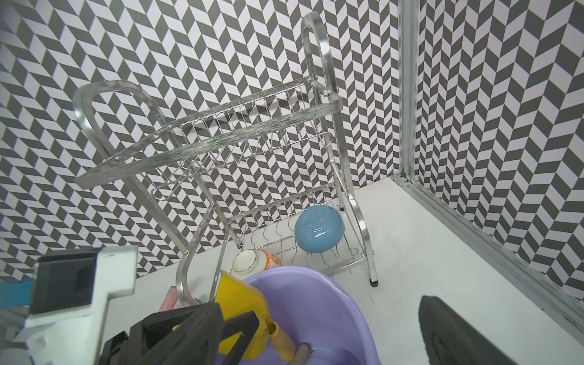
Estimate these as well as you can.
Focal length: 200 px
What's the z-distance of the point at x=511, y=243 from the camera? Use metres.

0.390

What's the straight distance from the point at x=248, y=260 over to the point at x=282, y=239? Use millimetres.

179

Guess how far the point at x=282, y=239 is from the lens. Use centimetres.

55.4

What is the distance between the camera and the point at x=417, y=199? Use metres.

0.557

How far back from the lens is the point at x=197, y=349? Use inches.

2.9

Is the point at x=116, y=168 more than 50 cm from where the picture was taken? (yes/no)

No

